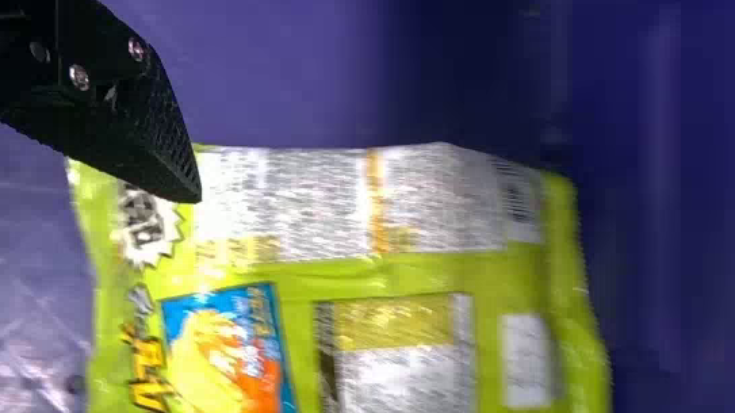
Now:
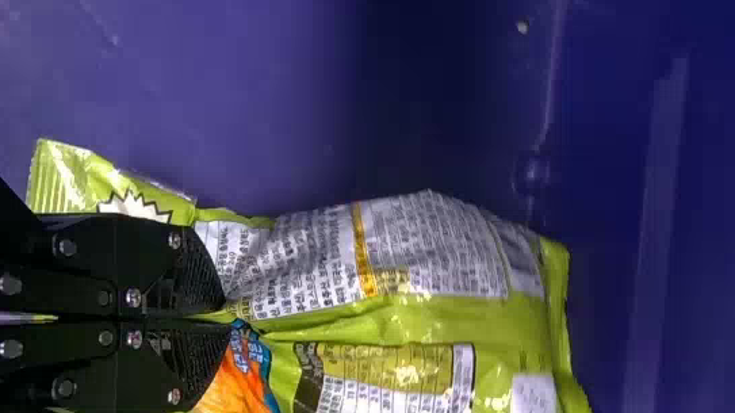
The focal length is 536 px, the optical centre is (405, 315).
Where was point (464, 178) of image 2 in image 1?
[485, 147]
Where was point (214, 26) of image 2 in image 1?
[259, 34]
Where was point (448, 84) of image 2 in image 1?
[464, 66]
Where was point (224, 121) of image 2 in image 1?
[271, 112]
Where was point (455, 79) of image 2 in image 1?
[470, 61]
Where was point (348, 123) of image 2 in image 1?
[378, 107]
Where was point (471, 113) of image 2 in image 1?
[487, 90]
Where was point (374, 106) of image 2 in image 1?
[399, 90]
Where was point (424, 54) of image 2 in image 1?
[440, 42]
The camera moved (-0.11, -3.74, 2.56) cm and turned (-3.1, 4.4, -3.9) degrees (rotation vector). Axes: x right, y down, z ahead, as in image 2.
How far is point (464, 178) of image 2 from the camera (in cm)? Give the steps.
Same point in image 1: (485, 147)
Lens distortion: small
With the camera's turn undone = (485, 147) rotated by (3.1, -4.4, 3.9) degrees = (457, 121)
Shift in y = 121 − 178 = -57 px
Pixels from centre = 121 − 315 = -194 px
Depth = (focal length × move down − pixels from centre × move ahead) / shift = (536 × (-3.74) − (-194) × 2.56) / (-57) = (-2004.64 − (-496.64)) / (-57) = -1508 / (-57) = 26.5 cm
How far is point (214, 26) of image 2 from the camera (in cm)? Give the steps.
Same point in image 1: (259, 34)
Lens distortion: small
With the camera's turn undone = (259, 34) rotated by (3.1, -4.4, 3.9) degrees = (230, -23)
Shift in y = -23 − 26 = -49 px
Pixels from centre = -23 − 315 = -338 px
Depth = (focal length × move down − pixels from centre × move ahead) / shift = (536 × (-3.74) − (-338) × 2.56) / (-49) = (-2004.64 − (-865.28)) / (-49) = -1139.36 / (-49) = 23.3 cm
